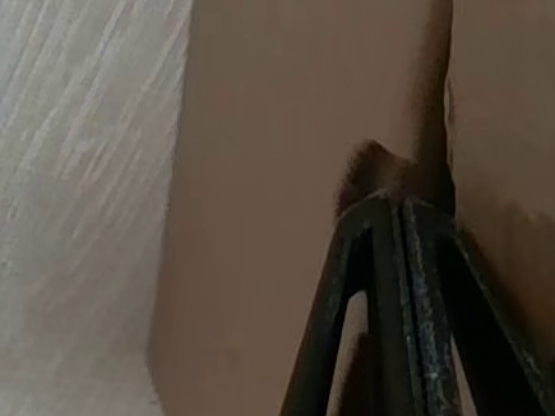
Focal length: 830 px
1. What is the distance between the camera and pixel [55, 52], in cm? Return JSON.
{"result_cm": 24.5}
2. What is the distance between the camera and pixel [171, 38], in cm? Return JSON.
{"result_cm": 25.4}
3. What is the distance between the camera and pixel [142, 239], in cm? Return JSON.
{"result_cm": 28.9}
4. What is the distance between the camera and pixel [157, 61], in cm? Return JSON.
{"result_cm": 25.7}
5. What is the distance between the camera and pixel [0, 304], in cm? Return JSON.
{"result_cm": 28.5}
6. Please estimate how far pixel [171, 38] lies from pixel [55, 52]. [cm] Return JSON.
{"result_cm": 3.4}
